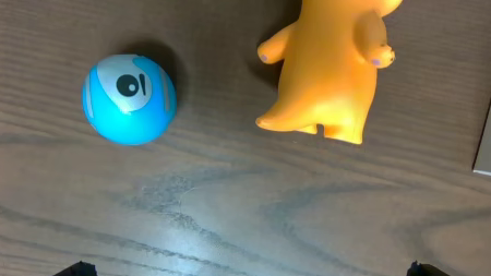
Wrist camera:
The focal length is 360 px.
In the frame, is the blue ball to the right or to the left of the yellow toy? Answer in JSON.
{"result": "left"}

In the photo, compared with the blue ball, is the yellow toy down or up? Answer in JSON.
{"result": "up"}

Would you say the blue ball is wider than 100 millimetres? Answer in JSON.
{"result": false}

